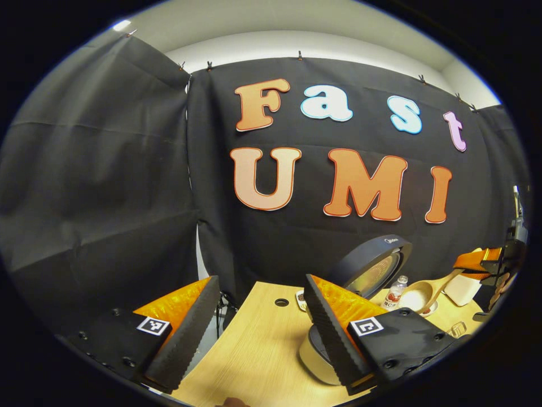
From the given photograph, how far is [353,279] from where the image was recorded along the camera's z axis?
0.243 metres

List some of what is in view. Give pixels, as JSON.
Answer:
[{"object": "wooden spoon", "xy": [416, 296]}, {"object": "rice cooker", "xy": [315, 362]}]

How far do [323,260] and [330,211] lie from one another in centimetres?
27.0

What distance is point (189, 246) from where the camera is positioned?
2.830 ft

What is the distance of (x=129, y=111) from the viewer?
450 mm

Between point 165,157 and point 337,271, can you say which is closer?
point 337,271

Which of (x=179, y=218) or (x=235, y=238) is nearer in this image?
(x=179, y=218)

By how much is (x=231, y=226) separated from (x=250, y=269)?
0.985 ft

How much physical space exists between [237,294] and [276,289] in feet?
1.481

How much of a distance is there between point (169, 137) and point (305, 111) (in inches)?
26.05

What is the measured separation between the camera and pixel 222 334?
423 mm

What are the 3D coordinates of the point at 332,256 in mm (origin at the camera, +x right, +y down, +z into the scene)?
(287, 276, 764)

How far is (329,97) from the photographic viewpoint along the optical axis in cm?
68.9

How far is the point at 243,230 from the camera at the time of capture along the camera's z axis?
917 mm

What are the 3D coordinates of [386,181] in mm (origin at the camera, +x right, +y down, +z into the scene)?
(493, -108, 651)

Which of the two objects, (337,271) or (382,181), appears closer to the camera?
(337,271)

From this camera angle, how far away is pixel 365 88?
0.630 m

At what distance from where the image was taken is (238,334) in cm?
43.4
